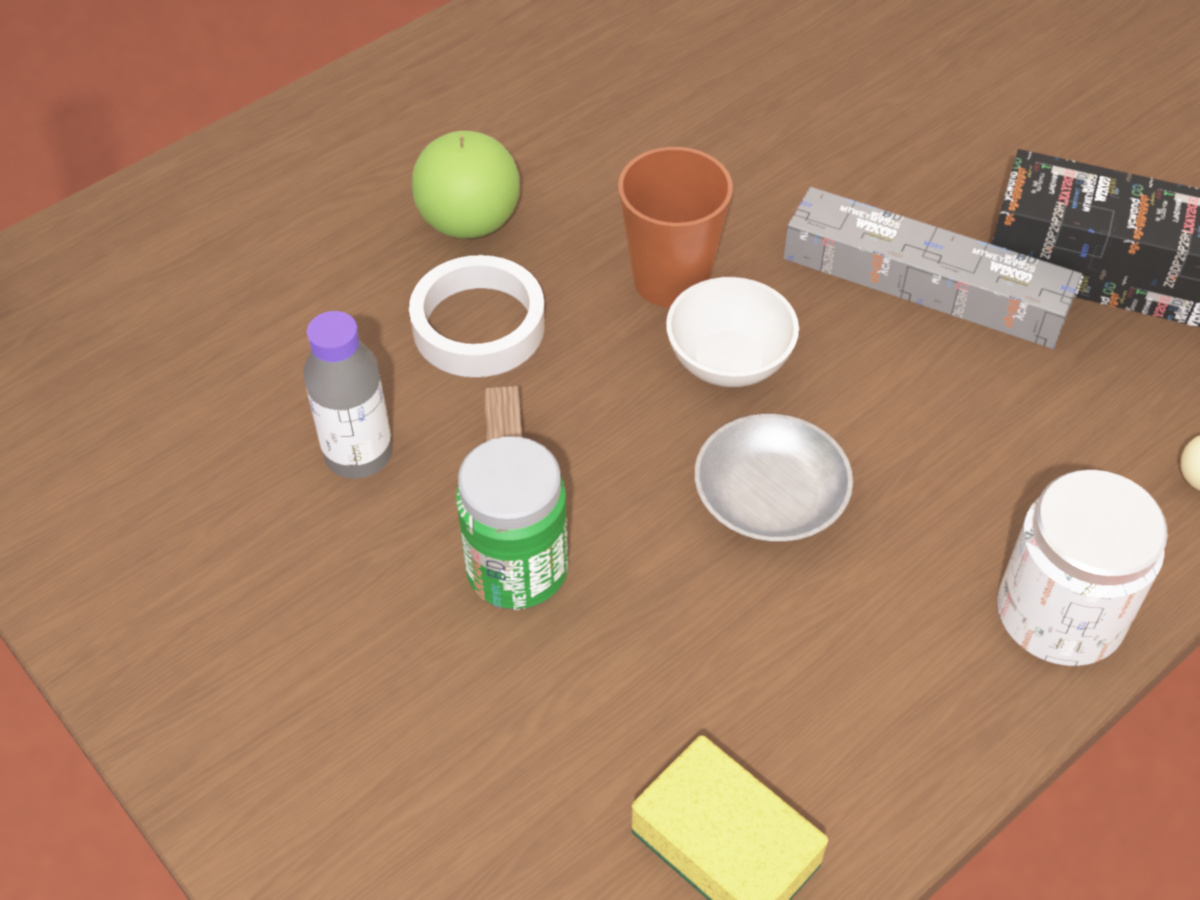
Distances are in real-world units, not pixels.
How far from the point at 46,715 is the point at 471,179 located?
1172mm

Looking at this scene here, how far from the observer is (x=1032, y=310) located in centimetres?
108.1

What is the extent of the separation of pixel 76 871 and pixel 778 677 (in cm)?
121.0

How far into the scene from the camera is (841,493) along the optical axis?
1.005 m

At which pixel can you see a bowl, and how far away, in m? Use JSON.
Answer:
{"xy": [773, 477], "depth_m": 1.028}

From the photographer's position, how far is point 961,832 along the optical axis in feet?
2.892

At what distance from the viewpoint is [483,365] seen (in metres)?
1.078

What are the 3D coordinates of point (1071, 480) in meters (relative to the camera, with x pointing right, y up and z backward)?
(0.275, -0.018, -0.902)

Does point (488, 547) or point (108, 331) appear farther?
point (108, 331)

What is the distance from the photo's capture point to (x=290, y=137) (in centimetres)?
123.9

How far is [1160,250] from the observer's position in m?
1.070

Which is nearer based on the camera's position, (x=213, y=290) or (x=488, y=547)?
(x=488, y=547)

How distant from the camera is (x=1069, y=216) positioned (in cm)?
108.6

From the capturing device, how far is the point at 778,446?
104.0cm

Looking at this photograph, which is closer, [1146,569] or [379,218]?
[1146,569]

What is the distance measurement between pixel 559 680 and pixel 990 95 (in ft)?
2.100

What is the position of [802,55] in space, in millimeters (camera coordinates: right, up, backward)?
(170, 331, -1298)

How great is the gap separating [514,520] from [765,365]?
0.272m
